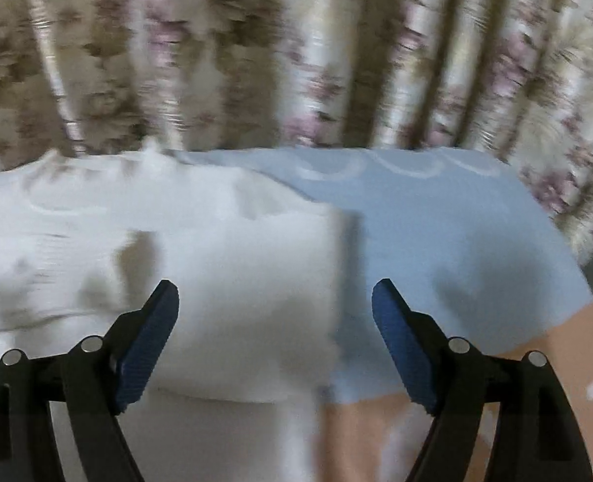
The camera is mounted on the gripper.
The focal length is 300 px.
Camera-wise, the spot at pixel <288, 226> or the spot at pixel <173, 56>, which is closer? Use a full sentence. Answer: Between the spot at pixel <288, 226> and the spot at pixel <173, 56>, the lens is nearest to the spot at pixel <288, 226>.
Camera-wise, the bedsheet at <444, 235> or the spot at pixel <163, 332>, which is closer? Use a full sentence. Answer: Between the bedsheet at <444, 235> and the spot at pixel <163, 332>, the lens is nearest to the spot at pixel <163, 332>.
Camera-wise, the spot at pixel <185, 392> or the spot at pixel <222, 166>, which is closer? Use a full sentence. Answer: Between the spot at pixel <185, 392> and the spot at pixel <222, 166>, the lens is nearest to the spot at pixel <185, 392>.
Camera-wise, the spot at pixel <57, 178> or the spot at pixel <168, 370>, which is closer? Use a full sentence. Answer: Between the spot at pixel <57, 178> and the spot at pixel <168, 370>, the lens is nearest to the spot at pixel <168, 370>.
